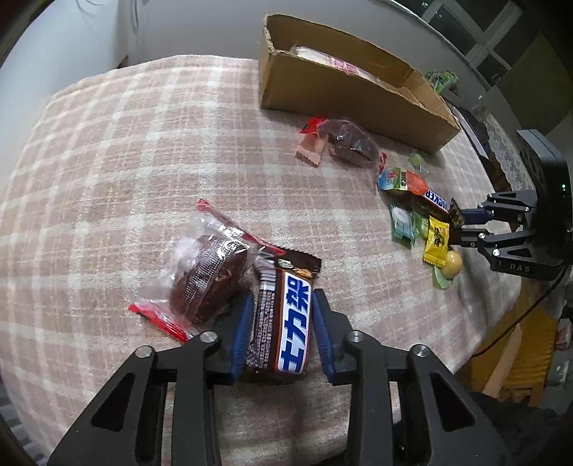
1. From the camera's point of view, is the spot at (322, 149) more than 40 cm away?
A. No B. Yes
A
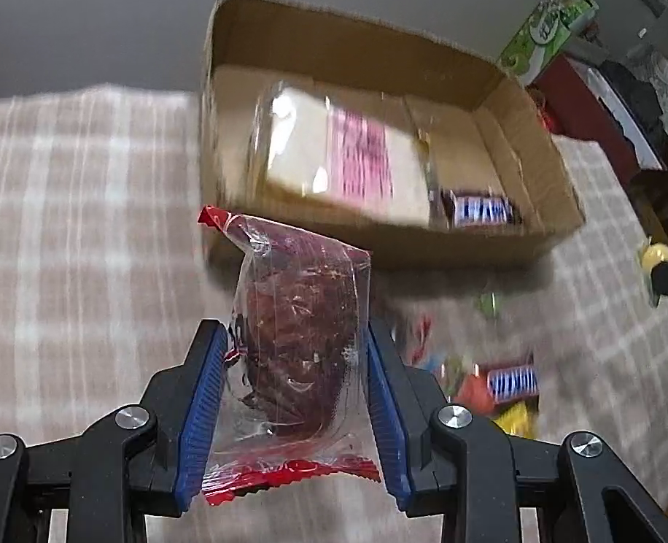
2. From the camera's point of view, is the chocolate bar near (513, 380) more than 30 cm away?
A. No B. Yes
A
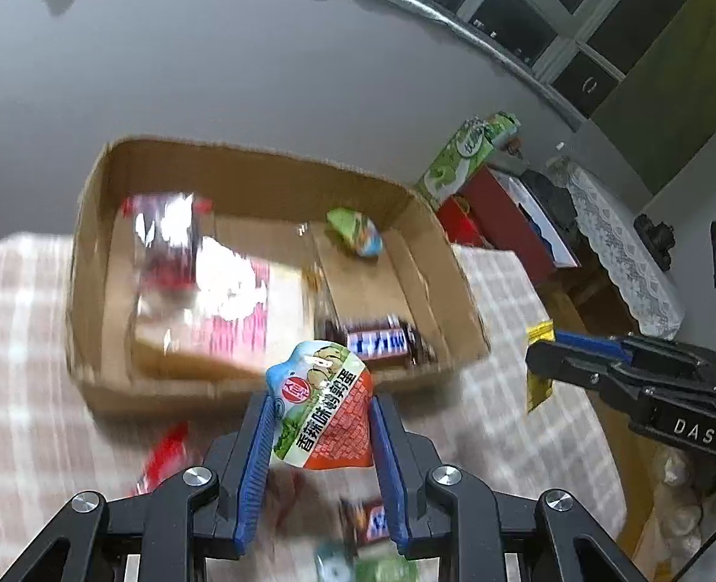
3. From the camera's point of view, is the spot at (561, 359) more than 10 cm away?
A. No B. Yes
B
